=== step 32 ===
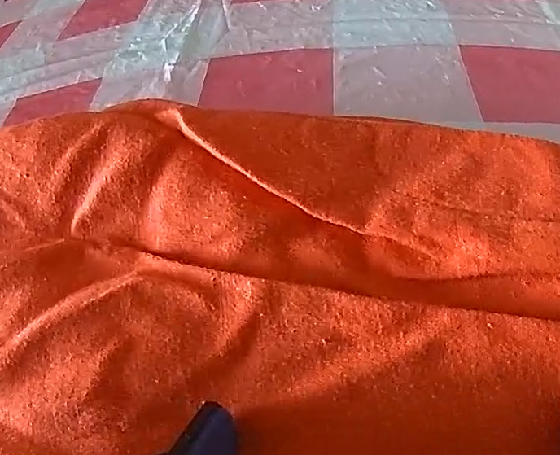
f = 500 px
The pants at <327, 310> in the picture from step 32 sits 12 cm from the camera.
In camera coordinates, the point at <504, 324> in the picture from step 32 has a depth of 10 cm.
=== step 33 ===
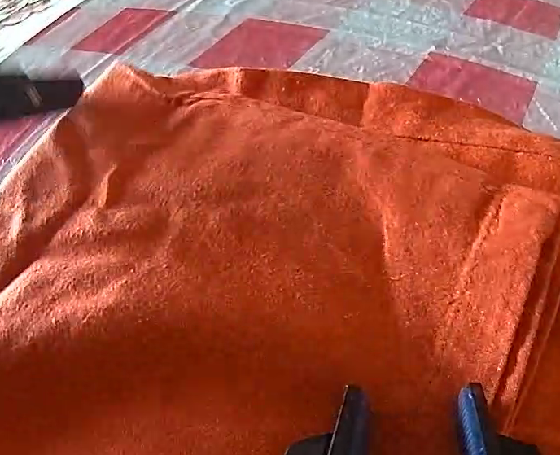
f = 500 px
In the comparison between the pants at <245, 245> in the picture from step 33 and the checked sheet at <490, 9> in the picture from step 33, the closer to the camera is the pants.
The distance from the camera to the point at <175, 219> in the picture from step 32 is 14 cm.
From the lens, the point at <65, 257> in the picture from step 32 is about 14 cm away.
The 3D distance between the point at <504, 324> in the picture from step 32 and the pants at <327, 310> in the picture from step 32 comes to 4 cm.
